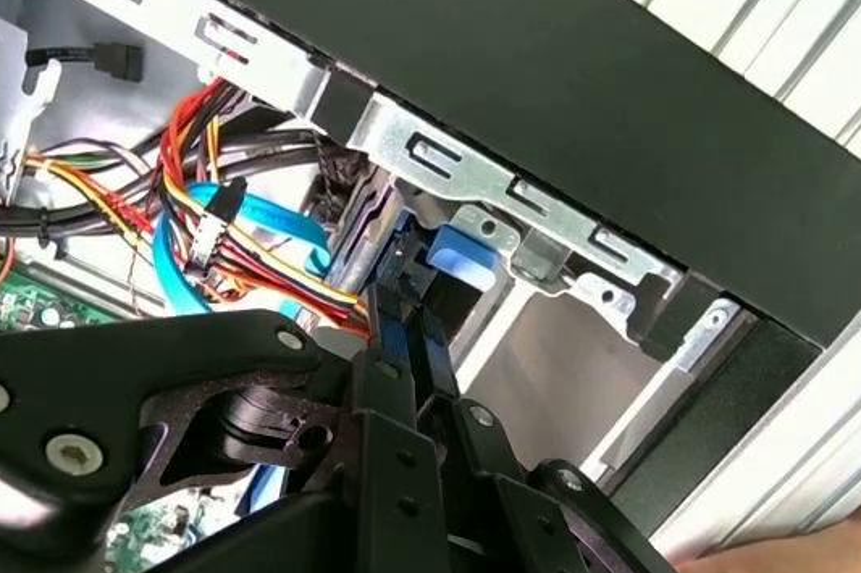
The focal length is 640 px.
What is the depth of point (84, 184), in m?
0.228
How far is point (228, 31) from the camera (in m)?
0.122
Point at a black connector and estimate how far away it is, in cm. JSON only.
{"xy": [121, 62], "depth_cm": 26.9}
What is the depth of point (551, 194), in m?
0.137
